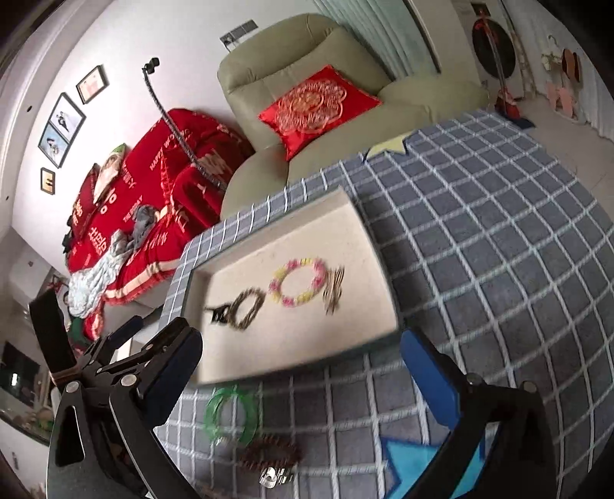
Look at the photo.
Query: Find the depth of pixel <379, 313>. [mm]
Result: About 208mm.
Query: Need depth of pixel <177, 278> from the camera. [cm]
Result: About 47.4cm.
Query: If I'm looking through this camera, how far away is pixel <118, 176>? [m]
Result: About 1.286m.
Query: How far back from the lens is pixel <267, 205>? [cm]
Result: About 44.6cm.
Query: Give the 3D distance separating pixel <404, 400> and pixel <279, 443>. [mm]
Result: About 123mm.
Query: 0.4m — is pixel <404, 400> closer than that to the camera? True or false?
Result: True.
